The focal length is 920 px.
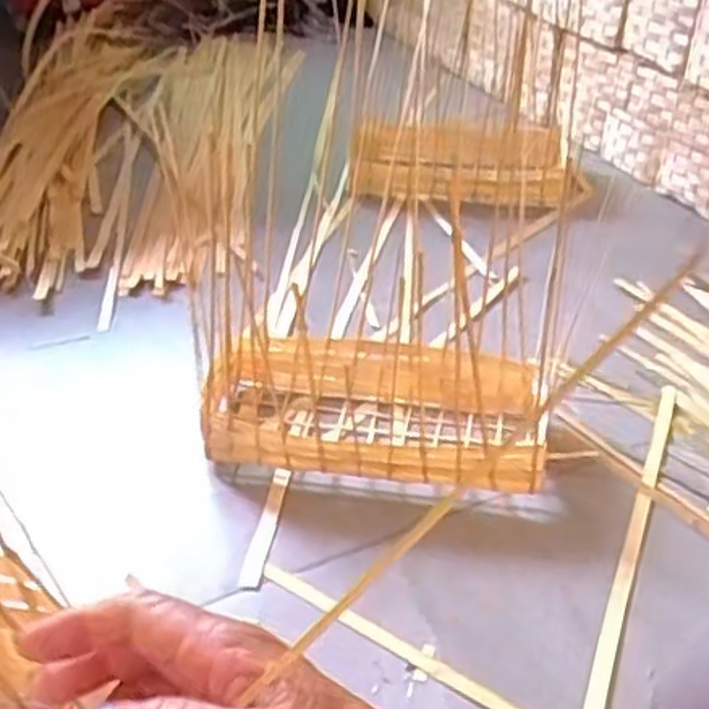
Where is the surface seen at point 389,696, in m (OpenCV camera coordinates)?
(0.035, 0.342, 0.901)

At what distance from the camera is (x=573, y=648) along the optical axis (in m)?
0.934

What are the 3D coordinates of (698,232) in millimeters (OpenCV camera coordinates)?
(632, -223, 1692)

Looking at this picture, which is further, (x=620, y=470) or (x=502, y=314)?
(x=502, y=314)

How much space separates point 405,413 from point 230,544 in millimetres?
300

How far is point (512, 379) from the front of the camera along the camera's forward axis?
121.5cm

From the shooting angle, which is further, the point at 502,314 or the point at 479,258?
the point at 479,258

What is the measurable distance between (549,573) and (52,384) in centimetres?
75.6

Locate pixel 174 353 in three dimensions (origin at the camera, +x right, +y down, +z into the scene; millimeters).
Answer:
(-265, 0, 1361)

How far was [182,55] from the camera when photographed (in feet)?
8.325

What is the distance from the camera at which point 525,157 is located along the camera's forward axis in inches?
72.79

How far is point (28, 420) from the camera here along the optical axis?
4.193 ft

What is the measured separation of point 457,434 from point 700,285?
0.506m

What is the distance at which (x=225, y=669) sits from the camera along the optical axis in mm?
300

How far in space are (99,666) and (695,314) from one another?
1.275m

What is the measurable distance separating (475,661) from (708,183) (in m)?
1.085

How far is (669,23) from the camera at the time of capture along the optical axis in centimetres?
168.3

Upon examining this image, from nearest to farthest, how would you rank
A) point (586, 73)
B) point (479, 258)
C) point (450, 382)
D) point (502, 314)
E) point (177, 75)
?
point (450, 382), point (502, 314), point (479, 258), point (586, 73), point (177, 75)

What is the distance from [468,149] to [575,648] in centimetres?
112.0

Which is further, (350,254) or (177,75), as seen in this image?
(177,75)

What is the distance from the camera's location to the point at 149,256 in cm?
158.2

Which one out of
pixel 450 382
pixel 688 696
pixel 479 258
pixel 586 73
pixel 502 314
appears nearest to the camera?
pixel 688 696

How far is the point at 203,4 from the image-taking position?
269.3 centimetres
